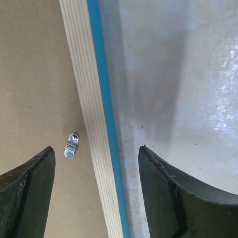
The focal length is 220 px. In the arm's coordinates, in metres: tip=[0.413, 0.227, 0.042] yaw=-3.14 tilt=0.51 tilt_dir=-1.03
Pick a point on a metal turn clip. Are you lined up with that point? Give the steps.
Metal turn clip: pixel (71, 146)
Going straight down, the gripper lands at: (99, 145)
Gap right in the picture ≈ -0.028 m
Gap up in the picture ≈ -0.014 m
Picture right, in the arm's axes = (cos(yaw), sin(yaw)) = (cos(-3.14), sin(-3.14)) = (-1.000, -0.002)
Picture up, in the arm's axes = (-sin(yaw), cos(yaw)) = (0.002, -1.000)
Move = gap right × picture right + gap up × picture up = -0.028 × (-1.000, -0.002) + (-0.014) × (0.002, -1.000) = (0.028, 0.014) m
New position = tip + move = (0.413, 0.227) + (0.028, 0.014) = (0.441, 0.241) m
Length of the move = √(0.028² + 0.014²) = 0.031 m
Lined up (within 0.02 m)? 0.031 ≥ 0.02, so no
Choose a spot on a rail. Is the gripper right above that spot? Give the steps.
Rail: pixel (88, 89)
Going straight down, the gripper lands at: (99, 145)
Gap right in the picture ≈ -0.006 m
Gap up in the picture ≈ 0.042 m
Picture right, in the arm's axes = (cos(yaw), sin(yaw)) = (cos(-3.14), sin(-3.14)) = (-1.000, -0.002)
Picture up, in the arm's axes = (-sin(yaw), cos(yaw)) = (0.002, -1.000)
Move = gap right × picture right + gap up × picture up = -0.006 × (-1.000, -0.002) + 0.042 × (0.002, -1.000) = (0.006, -0.042) m
New position = tip + move = (0.413, 0.227) + (0.006, -0.042) = (0.419, 0.185) m
Length of the move = √(0.006² + (-0.042)²) = 0.042 m
Lined up (within 0.02 m)? 0.042 ≥ 0.02, so no
